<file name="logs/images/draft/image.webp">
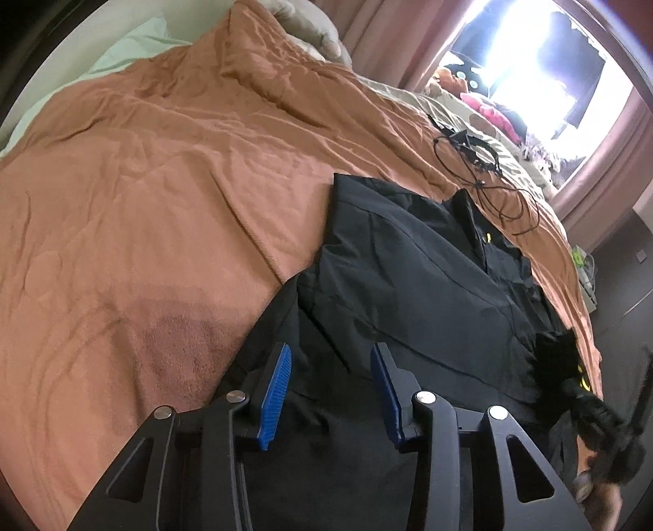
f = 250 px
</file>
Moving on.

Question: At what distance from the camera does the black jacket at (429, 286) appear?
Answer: Roughly 25.0 centimeters

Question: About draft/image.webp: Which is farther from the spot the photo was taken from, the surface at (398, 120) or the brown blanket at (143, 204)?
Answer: The surface at (398, 120)

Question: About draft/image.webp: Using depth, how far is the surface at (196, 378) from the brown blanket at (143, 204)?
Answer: Roughly 18.9 centimeters

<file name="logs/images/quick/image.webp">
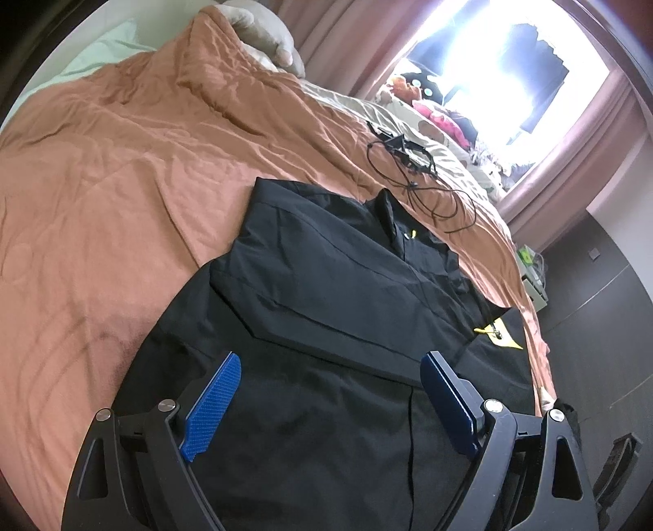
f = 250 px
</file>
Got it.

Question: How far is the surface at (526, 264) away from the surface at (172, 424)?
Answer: Roughly 190.8 centimeters

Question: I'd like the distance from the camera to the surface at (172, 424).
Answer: Roughly 6.1 centimeters

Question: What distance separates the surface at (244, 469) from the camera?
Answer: Roughly 13.6 centimeters

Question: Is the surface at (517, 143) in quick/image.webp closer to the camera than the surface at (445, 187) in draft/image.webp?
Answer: No

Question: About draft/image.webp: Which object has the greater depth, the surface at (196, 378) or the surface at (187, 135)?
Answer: The surface at (187, 135)

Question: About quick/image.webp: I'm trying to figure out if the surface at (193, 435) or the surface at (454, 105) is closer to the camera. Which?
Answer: The surface at (193, 435)

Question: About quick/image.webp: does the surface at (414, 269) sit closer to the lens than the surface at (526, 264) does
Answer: Yes

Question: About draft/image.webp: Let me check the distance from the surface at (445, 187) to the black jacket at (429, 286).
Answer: Roughly 33.0 centimeters

